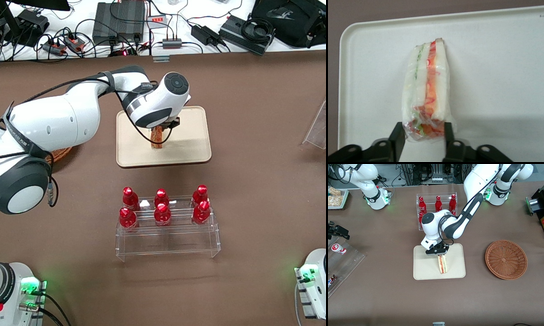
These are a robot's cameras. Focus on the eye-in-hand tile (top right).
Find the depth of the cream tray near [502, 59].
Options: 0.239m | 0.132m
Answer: 0.239m
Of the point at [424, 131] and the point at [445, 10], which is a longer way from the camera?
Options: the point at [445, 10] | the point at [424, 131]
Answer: the point at [445, 10]
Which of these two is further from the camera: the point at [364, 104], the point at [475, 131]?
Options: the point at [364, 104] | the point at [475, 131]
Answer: the point at [364, 104]
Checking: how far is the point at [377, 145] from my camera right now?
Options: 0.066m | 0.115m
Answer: 0.115m
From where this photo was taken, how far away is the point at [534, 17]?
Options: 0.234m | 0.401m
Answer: 0.234m
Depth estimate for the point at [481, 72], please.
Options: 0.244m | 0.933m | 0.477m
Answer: 0.244m
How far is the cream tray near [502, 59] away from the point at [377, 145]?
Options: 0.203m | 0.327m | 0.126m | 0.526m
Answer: 0.203m
